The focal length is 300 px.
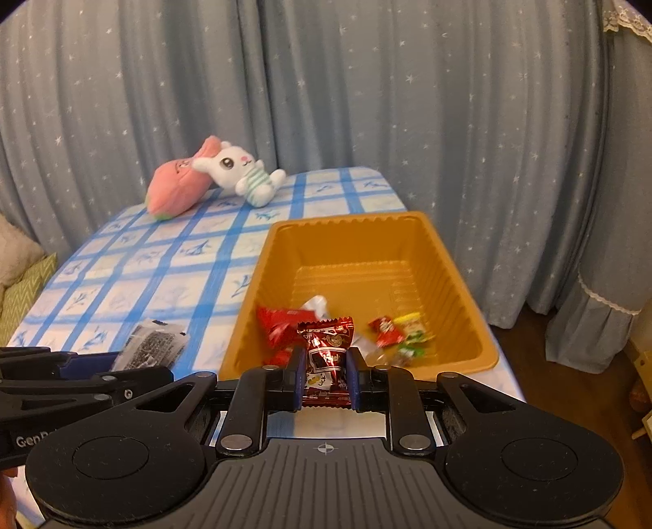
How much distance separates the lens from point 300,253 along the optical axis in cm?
42.1

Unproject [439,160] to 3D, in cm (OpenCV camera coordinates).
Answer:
(34.0, -36.0, 81.0)

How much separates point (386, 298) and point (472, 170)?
802 mm

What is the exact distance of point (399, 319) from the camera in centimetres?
31.2

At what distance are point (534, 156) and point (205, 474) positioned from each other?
3.669 feet

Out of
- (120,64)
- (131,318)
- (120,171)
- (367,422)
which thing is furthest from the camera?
(120,171)

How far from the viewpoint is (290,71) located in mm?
657

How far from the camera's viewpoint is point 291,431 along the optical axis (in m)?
0.236

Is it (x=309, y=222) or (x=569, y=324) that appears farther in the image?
(x=569, y=324)

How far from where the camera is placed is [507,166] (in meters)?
0.845

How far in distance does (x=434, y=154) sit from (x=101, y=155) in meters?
1.053

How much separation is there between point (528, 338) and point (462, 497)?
143.4cm

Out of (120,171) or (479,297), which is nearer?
(120,171)

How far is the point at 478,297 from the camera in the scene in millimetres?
1188

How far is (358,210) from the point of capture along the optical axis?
1.838 ft

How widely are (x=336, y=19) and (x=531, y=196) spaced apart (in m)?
0.838

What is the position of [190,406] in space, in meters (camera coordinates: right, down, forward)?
(-0.034, 0.032, 0.068)

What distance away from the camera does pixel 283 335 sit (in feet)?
0.834

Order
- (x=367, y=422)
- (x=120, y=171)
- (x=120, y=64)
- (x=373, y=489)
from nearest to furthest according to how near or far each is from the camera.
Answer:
(x=373, y=489)
(x=367, y=422)
(x=120, y=64)
(x=120, y=171)

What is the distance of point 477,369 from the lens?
0.628 ft

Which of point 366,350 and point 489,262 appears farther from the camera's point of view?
point 489,262

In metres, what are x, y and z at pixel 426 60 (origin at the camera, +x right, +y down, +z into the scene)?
(0.278, -0.602, 0.635)

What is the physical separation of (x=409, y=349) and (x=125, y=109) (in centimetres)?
96.7
